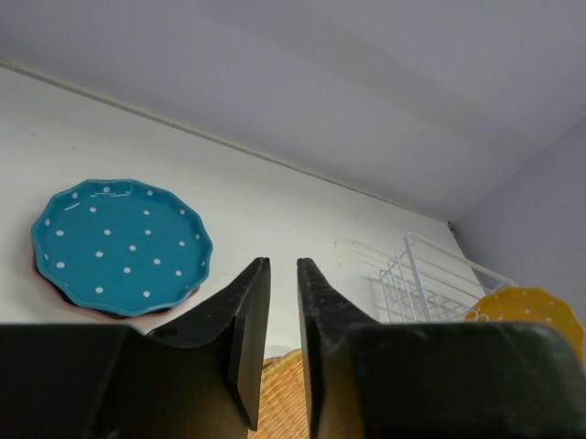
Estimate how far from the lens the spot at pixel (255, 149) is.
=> About 78.6 cm
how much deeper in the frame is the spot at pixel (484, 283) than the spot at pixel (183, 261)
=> About 46.7 cm
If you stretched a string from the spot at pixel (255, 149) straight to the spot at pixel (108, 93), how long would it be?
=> About 29.9 cm
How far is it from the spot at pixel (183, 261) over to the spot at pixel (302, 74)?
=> About 43.6 cm
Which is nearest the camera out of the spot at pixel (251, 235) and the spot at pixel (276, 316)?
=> The spot at pixel (276, 316)
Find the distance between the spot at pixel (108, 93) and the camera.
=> About 64.6 cm
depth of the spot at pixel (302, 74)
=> About 68.3 cm
